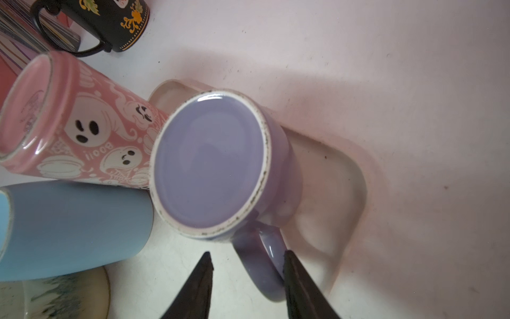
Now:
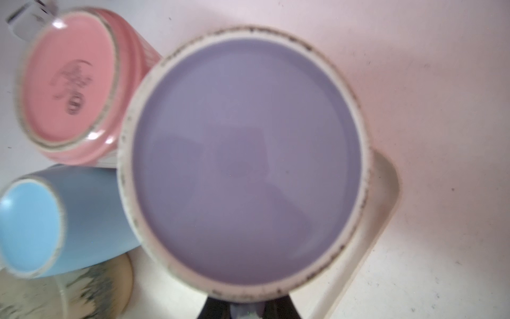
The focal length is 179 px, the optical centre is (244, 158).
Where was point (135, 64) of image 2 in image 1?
[65, 84]
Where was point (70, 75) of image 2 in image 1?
[32, 102]
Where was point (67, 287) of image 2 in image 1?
[32, 300]
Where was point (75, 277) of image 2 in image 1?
[42, 291]
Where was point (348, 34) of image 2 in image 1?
[305, 41]
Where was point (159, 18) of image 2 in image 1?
[152, 63]
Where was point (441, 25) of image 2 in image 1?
[400, 11]
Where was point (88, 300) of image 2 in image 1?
[49, 316]
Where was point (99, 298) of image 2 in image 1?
[62, 316]
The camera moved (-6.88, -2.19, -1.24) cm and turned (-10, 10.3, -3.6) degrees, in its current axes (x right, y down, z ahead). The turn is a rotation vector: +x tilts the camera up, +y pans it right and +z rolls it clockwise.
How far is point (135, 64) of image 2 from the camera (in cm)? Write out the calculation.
In image 1: (65, 84)
Lens distortion: small, but non-square pixels can throw off triangulation
Depth by eye ≈ 9.2 cm
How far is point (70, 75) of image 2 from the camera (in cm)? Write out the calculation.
In image 1: (32, 102)
Lens distortion: small
Corrected for the turn = (32, 102) rotated by (10, -10.3, 3.6) degrees = (-91, 20)
Parallax in x = -91 - 70 = -161 px
Pixels from centre = -91 - 244 = -335 px
Depth = (focal length × move right - pixels from centre × move ahead) / parallax = (179 × (-6.88) - (-335) × (-1.24)) / (-161) = (-1231.52 - 415.4) / (-161) = -1646.92 / (-161) = 10.2 cm
